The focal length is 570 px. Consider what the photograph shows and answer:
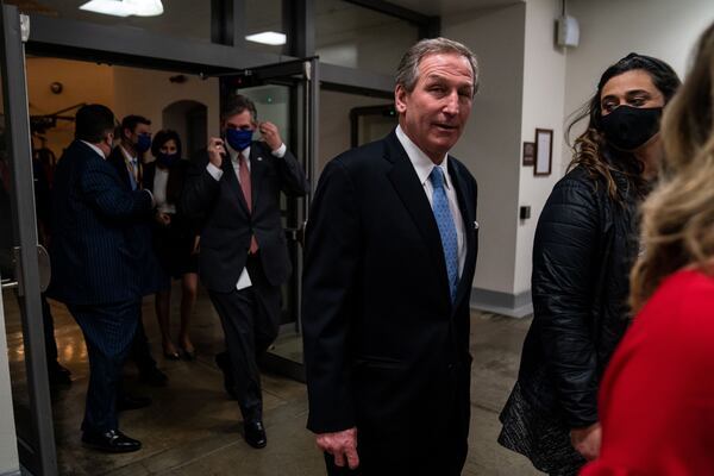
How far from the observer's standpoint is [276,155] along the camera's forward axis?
2.89 meters

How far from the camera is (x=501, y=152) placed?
4.93 metres

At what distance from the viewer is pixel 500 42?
4809mm

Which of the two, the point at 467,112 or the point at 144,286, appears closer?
the point at 467,112

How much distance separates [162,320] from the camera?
12.6 feet

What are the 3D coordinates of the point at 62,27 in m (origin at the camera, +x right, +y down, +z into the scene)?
(-1.36, -0.97, 2.65)

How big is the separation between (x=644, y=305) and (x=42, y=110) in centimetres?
1061

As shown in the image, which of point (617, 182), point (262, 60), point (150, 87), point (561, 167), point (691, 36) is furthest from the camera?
point (150, 87)

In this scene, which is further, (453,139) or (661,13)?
(661,13)

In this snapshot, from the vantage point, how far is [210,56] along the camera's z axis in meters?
3.33

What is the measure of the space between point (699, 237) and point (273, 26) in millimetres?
3817

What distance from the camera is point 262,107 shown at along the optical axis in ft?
12.4

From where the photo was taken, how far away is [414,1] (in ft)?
15.4

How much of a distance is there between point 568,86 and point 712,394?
5.30m

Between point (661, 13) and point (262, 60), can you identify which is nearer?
point (262, 60)

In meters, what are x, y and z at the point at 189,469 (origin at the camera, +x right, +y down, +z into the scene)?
(-0.74, 1.03, 2.54)

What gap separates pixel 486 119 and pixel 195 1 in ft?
8.60

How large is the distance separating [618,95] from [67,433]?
2.87 meters

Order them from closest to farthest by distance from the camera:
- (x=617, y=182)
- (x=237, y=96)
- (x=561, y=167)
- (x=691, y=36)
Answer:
(x=617, y=182) < (x=237, y=96) < (x=691, y=36) < (x=561, y=167)

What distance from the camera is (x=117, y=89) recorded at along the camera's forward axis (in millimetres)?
8148

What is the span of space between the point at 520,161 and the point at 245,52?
8.24 ft

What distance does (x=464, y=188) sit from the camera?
1.69m

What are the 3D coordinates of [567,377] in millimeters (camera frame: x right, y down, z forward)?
(498, 332, 1354)
